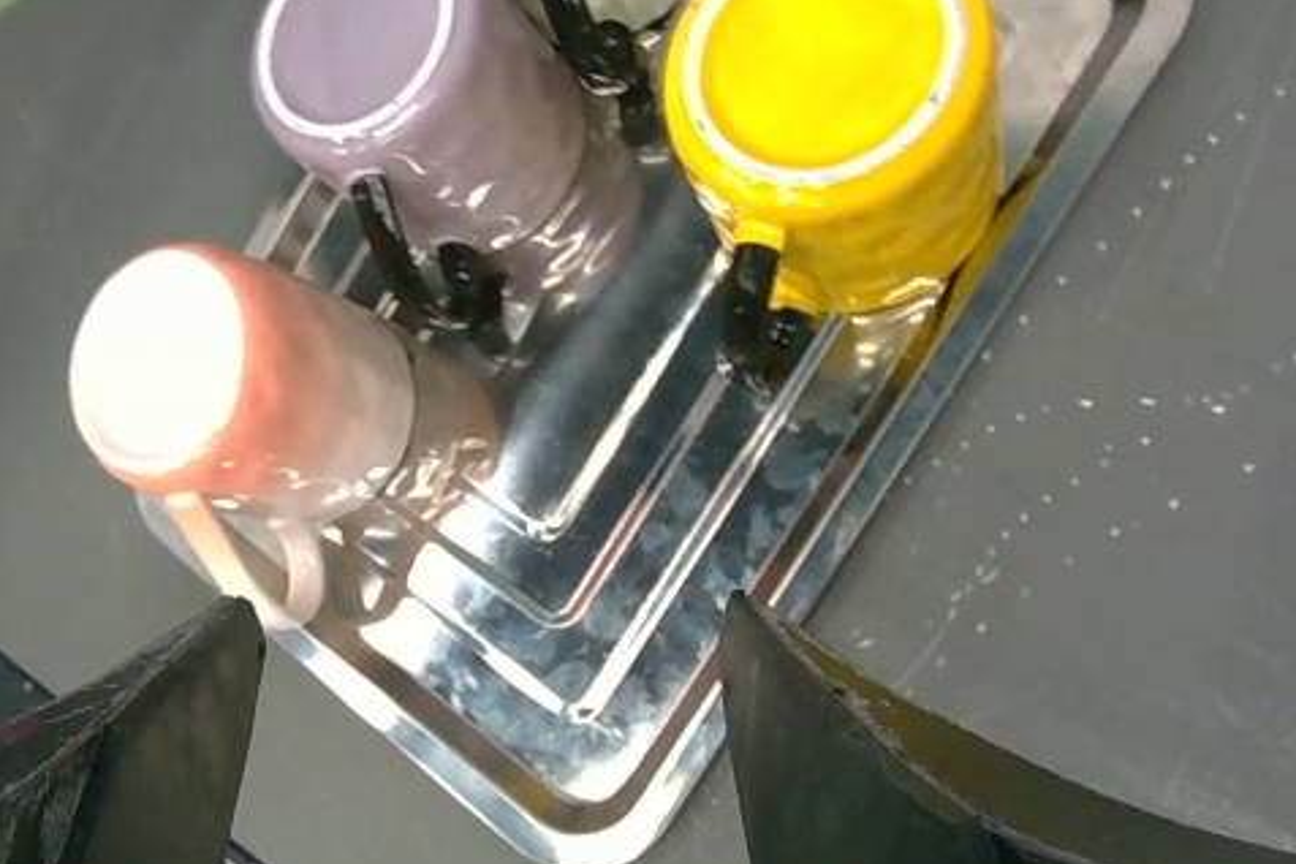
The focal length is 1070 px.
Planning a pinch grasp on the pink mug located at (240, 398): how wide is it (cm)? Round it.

11 centimetres

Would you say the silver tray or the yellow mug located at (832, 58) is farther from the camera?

the silver tray

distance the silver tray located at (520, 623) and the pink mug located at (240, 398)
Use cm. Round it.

12 centimetres

